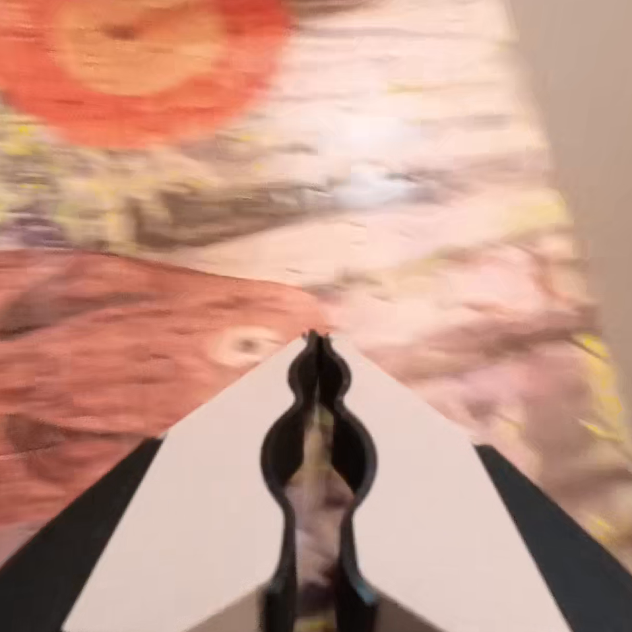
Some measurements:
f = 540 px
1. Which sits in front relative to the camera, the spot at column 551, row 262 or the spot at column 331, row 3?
The spot at column 551, row 262.
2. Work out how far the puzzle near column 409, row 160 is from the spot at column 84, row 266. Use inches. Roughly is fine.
4 in.
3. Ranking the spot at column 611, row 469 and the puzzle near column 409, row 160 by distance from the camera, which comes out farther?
The puzzle near column 409, row 160.
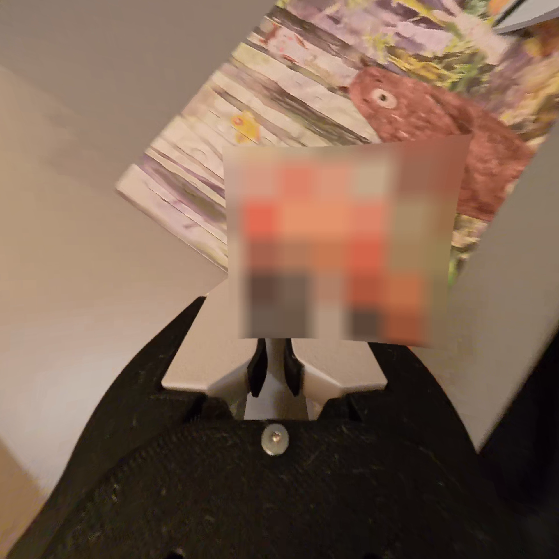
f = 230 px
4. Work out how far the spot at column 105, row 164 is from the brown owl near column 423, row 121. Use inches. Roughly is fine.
9 in.
